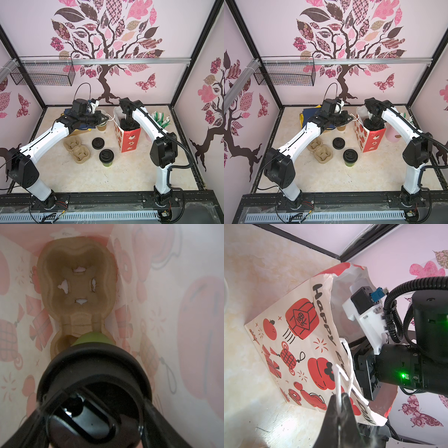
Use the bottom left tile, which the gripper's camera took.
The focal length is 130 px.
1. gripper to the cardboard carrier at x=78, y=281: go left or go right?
left
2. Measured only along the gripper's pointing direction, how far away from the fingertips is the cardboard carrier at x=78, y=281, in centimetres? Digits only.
10.6
